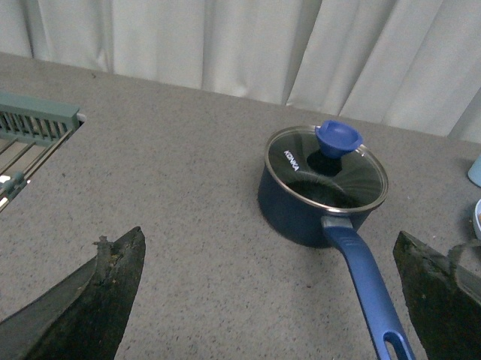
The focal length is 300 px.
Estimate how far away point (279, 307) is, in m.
0.336
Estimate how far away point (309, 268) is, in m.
0.379
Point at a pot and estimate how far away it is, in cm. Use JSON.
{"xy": [319, 199], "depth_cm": 34.6}
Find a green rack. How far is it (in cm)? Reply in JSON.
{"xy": [34, 124], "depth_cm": 56.5}
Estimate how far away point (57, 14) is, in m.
0.597
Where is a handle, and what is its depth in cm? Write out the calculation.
Position in the image: (368, 289)
Edge pixels: (356, 293), (383, 281)
Size in the image = √((383 − 356)² + (293 − 281)²) = 30 px
Actual size ≈ 2.7 cm
Depth = focal length × actual size / size in the image = 300 × 2.7 / 30 = 27.0 cm
